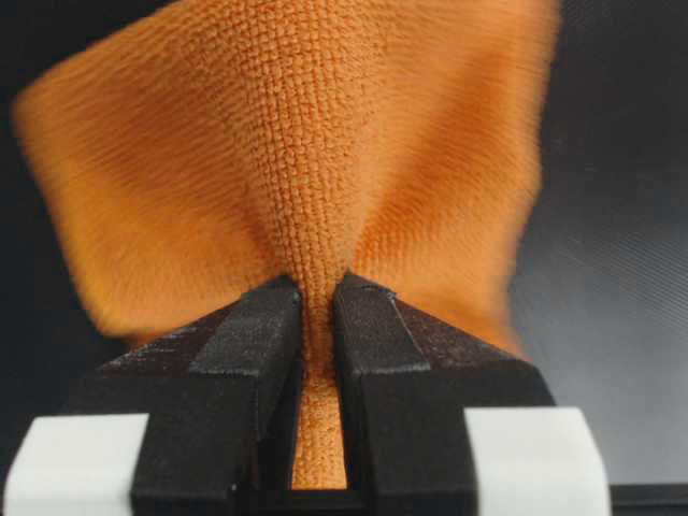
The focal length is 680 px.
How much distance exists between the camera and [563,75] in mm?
174

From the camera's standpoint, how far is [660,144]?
180mm

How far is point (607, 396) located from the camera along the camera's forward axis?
206 millimetres

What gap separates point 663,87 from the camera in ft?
0.572

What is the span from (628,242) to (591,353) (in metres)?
0.035

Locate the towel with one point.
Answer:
(290, 140)

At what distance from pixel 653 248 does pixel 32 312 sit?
0.179m

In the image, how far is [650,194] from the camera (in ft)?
0.606

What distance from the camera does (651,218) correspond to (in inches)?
7.36

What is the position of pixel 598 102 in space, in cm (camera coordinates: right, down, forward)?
(6.9, -3.9, 17.6)

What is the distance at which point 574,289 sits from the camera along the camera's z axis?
7.67 inches

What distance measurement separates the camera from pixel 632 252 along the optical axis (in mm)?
190

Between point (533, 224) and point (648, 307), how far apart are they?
0.043 meters

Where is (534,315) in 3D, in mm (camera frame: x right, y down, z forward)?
(59, 18, 198)

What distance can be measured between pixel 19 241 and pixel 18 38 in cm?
5.7
